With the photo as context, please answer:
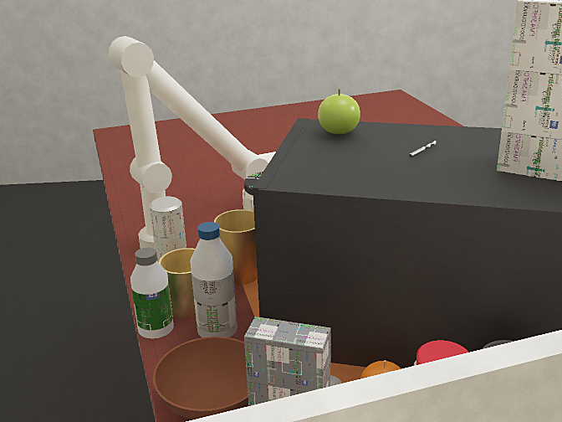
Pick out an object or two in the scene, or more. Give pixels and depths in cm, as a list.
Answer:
- bottle [151, 295]: 97.0 cm
- bowl [203, 377]: 91.5 cm
- cup [240, 243]: 108.0 cm

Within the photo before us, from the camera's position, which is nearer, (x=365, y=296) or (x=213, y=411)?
(x=213, y=411)

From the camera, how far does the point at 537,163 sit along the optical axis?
84.8 centimetres

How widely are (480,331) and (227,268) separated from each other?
1.140 feet

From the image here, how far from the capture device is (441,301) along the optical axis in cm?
85.8

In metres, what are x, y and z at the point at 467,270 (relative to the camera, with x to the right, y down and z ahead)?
(0.228, 0.072, 0.829)

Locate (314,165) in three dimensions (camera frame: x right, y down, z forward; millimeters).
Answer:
(45, -61, 912)

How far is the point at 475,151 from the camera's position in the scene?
940 millimetres

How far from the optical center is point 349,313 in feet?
2.95

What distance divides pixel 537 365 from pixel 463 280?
0.42m

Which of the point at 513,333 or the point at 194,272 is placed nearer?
the point at 513,333

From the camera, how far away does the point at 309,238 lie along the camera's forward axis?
2.825 ft

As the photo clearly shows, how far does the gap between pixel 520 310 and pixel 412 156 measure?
24.4cm

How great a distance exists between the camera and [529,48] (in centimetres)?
79.6

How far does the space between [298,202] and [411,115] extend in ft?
3.61

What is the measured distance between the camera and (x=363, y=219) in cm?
83.2

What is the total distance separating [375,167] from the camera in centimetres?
89.8

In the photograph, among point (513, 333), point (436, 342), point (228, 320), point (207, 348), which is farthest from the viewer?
point (228, 320)
